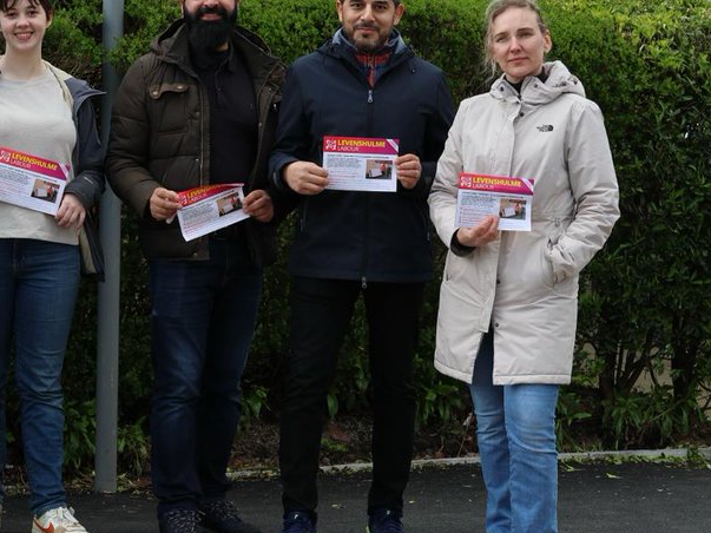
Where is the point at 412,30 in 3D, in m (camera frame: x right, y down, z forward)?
(0.27, -1.15, 7.51)

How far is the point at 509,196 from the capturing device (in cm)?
522

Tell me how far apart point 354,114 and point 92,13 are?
174cm

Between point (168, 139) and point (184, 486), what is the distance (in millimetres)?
1271

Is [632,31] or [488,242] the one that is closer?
[488,242]

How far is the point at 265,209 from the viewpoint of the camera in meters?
5.66

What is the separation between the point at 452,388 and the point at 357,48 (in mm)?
2978

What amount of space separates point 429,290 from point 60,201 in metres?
2.64

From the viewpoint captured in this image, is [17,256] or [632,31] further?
[632,31]

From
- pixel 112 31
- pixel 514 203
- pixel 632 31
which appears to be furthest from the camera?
pixel 632 31

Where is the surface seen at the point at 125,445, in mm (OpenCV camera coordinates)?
(-1055, 821, 7092)

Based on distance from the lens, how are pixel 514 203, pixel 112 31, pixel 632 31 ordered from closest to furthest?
pixel 514 203 < pixel 112 31 < pixel 632 31

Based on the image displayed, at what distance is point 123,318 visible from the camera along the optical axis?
6.98 metres

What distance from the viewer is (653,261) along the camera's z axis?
8.30 m

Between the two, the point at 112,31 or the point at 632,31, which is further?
the point at 632,31

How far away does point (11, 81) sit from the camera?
5.69 meters

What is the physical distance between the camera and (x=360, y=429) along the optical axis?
8092 millimetres

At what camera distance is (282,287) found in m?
7.38

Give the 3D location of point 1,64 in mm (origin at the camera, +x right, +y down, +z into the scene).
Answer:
(-1316, -753, 5676)

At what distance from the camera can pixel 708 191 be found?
27.2 ft

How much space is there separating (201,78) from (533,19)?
4.00 feet

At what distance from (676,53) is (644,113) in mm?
366

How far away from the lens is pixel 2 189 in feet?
17.9
